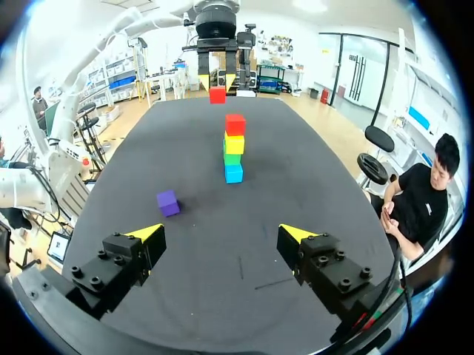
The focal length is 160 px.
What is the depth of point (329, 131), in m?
2.22
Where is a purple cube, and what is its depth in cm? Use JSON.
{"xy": [168, 203], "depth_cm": 23.4}
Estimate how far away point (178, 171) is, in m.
0.33
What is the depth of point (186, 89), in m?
3.65
